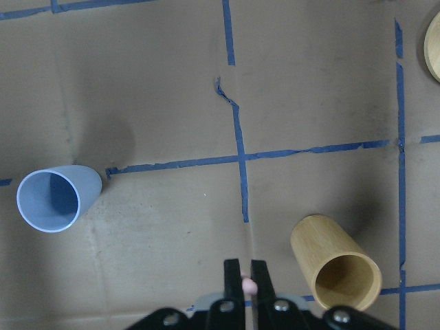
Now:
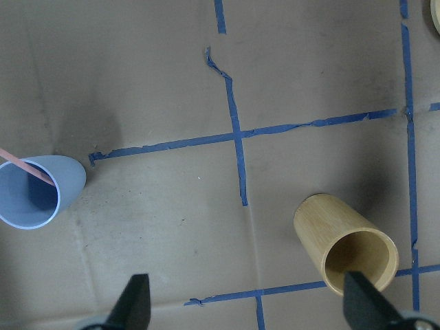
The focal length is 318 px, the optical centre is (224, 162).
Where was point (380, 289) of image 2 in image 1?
[364, 308]
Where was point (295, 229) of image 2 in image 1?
[291, 246]
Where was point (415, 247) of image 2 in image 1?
[403, 268]
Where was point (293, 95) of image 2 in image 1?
[294, 124]
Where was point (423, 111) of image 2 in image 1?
[414, 143]
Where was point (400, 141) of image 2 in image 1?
[392, 170]
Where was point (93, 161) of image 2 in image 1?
[109, 175]
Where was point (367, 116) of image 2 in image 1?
[362, 145]
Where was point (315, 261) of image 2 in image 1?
[307, 279]
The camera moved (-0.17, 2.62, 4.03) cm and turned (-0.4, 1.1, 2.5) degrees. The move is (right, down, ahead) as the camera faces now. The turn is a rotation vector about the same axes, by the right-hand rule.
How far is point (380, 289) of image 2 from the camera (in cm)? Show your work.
In image 1: (364, 308)
Lens distortion: small
Corrected for the turn = (364, 308) rotated by (0.4, -1.1, -2.5) degrees = (362, 298)
Disparity in x = 362 - 380 = -18 px
Pixels from centre = 362 - 224 = 138 px
Depth = (focal length × move right - pixels from centre × move ahead) / disparity = (318 × (-0.17) - 138 × 4.03) / (-18) = (-54.06 - 556.14) / (-18) = -610.2 / (-18) = 33.9 cm
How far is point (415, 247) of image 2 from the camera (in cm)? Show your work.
In image 1: (403, 268)
Lens distortion: small
Corrected for the turn = (403, 268) rotated by (0.4, -1.1, -2.5) degrees = (399, 257)
Disparity in x = 399 - 415 = -16 px
Pixels from centre = 399 - 224 = 175 px
Depth = (focal length × move right - pixels from centre × move ahead) / disparity = (318 × (-0.17) - 175 × 4.03) / (-16) = (-54.06 - 705.25) / (-16) = -759.31 / (-16) = 47.5 cm
